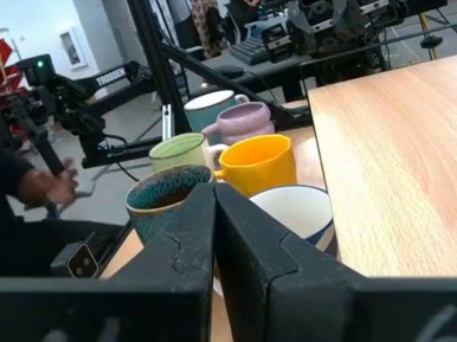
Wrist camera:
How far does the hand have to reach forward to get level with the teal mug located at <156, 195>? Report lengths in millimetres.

Measured along the approach axis, the fingertips are short of the teal mug located at <156, 195> by 298 mm.

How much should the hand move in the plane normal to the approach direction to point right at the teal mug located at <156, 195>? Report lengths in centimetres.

To line the gripper up with the teal mug located at <156, 195> in its own frame, it should move 3.8 cm left and 17.3 cm down.

